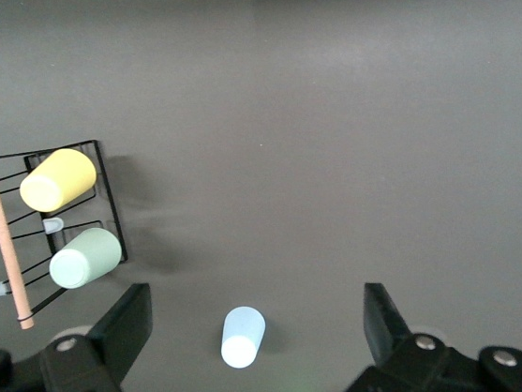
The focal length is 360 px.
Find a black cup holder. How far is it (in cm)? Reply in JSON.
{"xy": [75, 223], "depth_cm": 65.8}
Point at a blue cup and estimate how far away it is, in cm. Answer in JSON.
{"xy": [242, 337], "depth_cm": 58.8}
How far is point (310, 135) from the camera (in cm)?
62.5
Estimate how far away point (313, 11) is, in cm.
59.9
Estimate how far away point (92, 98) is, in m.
0.626
